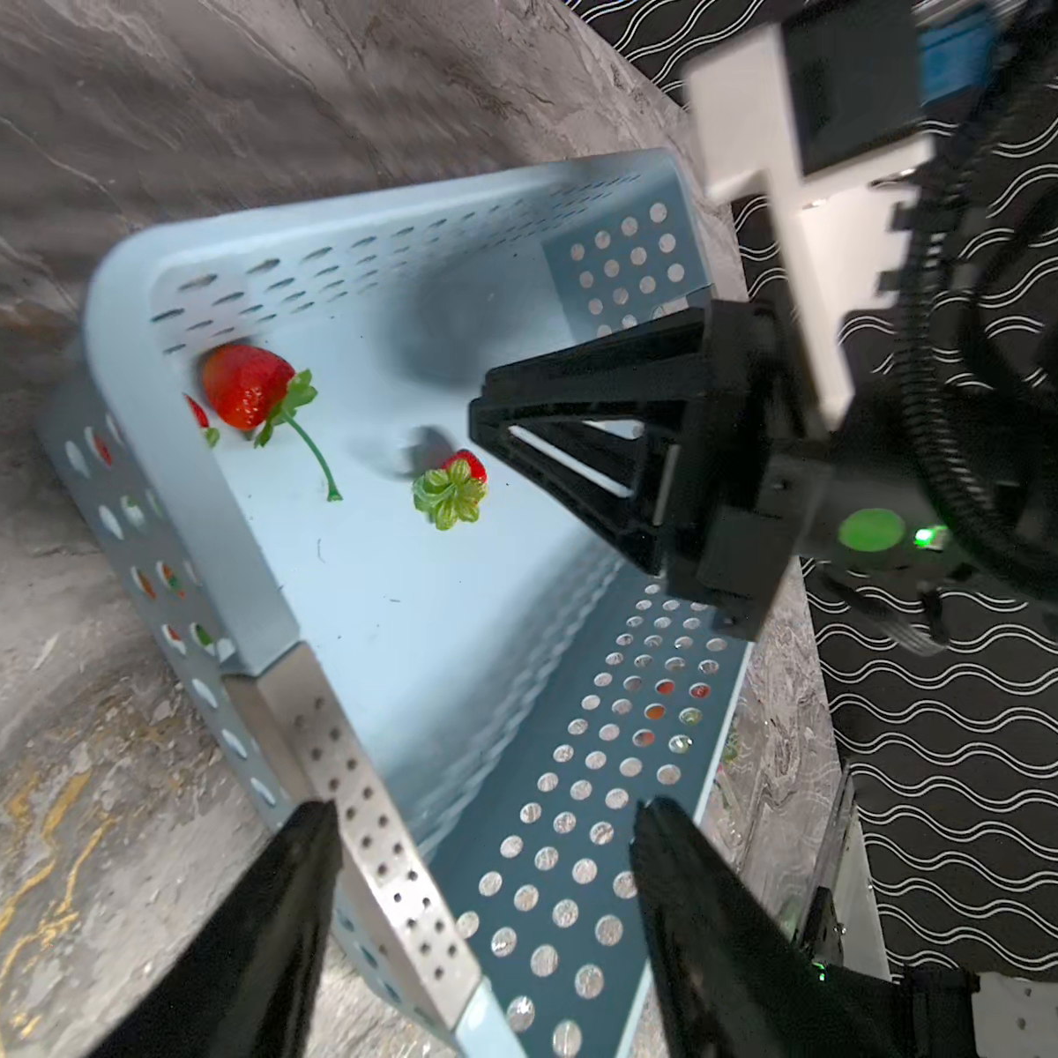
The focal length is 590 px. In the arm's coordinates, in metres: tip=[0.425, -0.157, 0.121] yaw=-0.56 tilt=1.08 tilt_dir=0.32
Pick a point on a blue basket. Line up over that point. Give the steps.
Blue basket: at (450, 677)
Where the gripper would land: (393, 817)
Gap right in the image ~ 0.099 m
Gap up in the image ~ 0.025 m
Image right, in the arm's axes = (cos(yaw), sin(yaw)) = (cos(-0.56), sin(-0.56)) = (0.847, -0.531)
Image up, in the arm's axes = (-sin(yaw), cos(yaw)) = (0.531, 0.847)
Move = gap right * image right + gap up * image up = 0.099 * (0.847, -0.531) + 0.025 * (0.531, 0.847) = (0.097, -0.031) m
New position = tip + move = (0.425, -0.157) + (0.097, -0.031) = (0.522, -0.188) m
Length of the move = sqrt(0.097**2 + (-0.031)**2) = 0.102 m
Lined up before the move (within 0.02 m)? 0.102 >= 0.02, so no
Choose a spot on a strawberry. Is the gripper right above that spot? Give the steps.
Strawberry: at (256, 391)
Where the gripper would land: (393, 817)
Gap right in the image ~ -0.003 m
Gap up in the image ~ 0.102 m
Image right, in the arm's axes = (cos(yaw), sin(yaw)) = (cos(-0.56), sin(-0.56)) = (0.847, -0.531)
Image up, in the arm's axes = (-sin(yaw), cos(yaw)) = (0.531, 0.847)
Move = gap right * image right + gap up * image up = -0.003 * (0.847, -0.531) + 0.102 * (0.531, 0.847) = (0.052, 0.088) m
New position = tip + move = (0.425, -0.157) + (0.052, 0.088) = (0.477, -0.069) m
Length of the move = sqrt(0.052**2 + 0.088**2) = 0.102 m
Lined up (within 0.02 m)? 0.102 >= 0.02, so no
